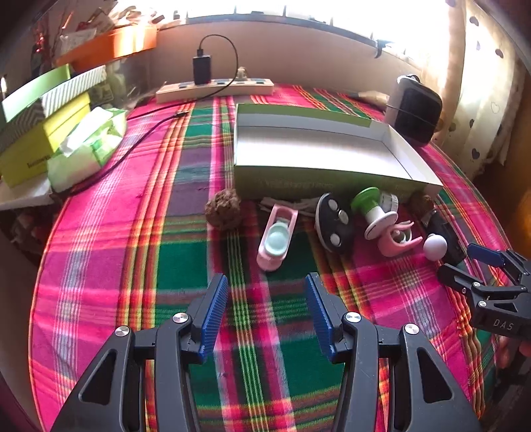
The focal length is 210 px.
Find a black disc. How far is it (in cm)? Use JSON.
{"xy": [333, 220], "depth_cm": 13.7}
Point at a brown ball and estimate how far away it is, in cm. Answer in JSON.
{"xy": [222, 209], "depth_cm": 13.2}
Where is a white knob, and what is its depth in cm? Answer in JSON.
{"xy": [435, 247], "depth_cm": 13.7}
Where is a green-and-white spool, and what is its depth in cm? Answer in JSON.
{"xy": [373, 207], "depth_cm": 14.7}
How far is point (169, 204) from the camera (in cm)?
16.2
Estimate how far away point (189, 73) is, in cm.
43.5
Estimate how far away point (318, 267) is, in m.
0.14
